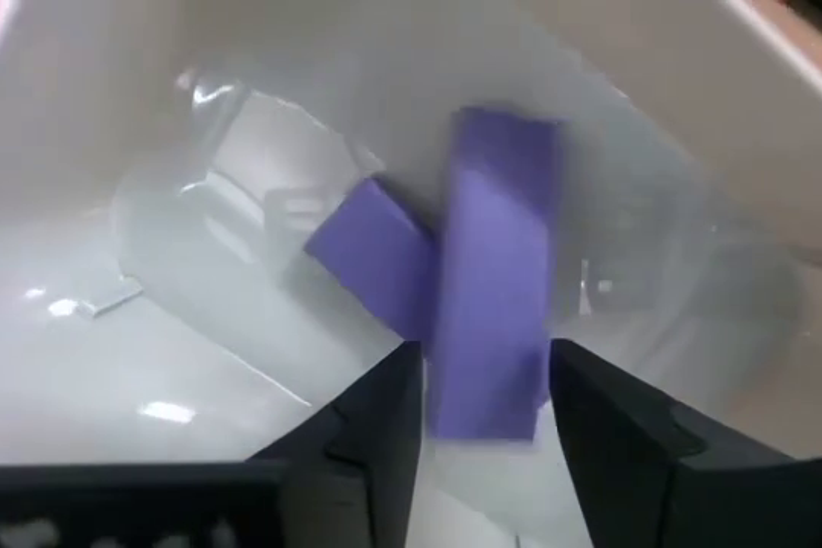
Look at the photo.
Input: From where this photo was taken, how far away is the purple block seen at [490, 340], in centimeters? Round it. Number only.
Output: 11
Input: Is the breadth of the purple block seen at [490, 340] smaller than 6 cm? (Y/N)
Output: Y.
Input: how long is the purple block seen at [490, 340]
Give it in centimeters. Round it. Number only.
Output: 8
